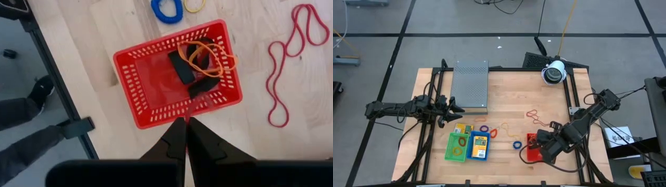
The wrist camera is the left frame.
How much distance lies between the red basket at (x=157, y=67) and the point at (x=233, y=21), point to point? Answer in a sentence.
In the real scene, the red basket at (x=157, y=67) and the point at (x=233, y=21) are separated by 5.6 inches, point to point.
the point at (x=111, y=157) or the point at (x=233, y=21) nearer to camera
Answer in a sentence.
From the camera's viewpoint, the closer of the point at (x=111, y=157) and the point at (x=233, y=21) is the point at (x=233, y=21).
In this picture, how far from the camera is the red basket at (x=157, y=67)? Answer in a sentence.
The red basket at (x=157, y=67) lies at roughly 11.3 inches from the camera.
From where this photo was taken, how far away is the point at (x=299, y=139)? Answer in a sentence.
The estimated depth of the point at (x=299, y=139) from the camera is 11.7 inches.
